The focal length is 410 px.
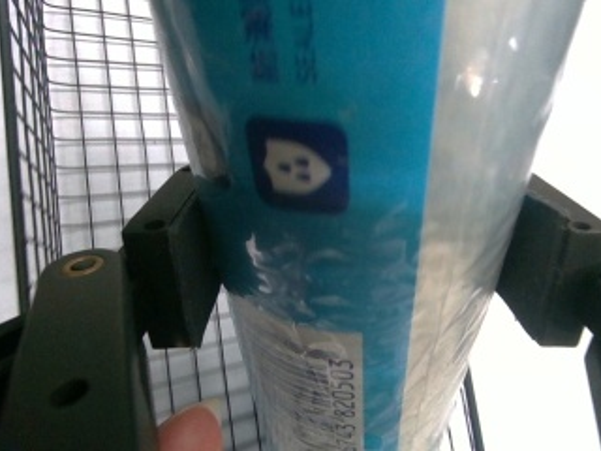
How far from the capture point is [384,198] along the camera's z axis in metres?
0.062

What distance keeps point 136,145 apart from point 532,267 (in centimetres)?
17.7

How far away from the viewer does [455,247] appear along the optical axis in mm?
71

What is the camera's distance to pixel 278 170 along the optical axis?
0.063m

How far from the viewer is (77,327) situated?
0.207 feet

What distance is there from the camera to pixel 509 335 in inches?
11.01

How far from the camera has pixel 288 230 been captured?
69 millimetres

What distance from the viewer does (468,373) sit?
26.0 cm

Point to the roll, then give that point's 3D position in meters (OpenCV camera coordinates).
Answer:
(354, 215), at (0.009, -0.002, 0.064)

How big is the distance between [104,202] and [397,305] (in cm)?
15.6

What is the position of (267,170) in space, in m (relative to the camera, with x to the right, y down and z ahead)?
(-0.005, -0.009, 0.064)

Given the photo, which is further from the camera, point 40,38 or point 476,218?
point 40,38

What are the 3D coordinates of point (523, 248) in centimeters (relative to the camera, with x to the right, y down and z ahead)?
(5.0, 0.5, 8.8)

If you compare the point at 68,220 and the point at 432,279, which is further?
the point at 68,220

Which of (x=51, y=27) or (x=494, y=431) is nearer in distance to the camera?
(x=51, y=27)

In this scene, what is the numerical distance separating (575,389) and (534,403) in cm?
5.0

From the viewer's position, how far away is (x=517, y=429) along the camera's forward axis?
0.888 feet
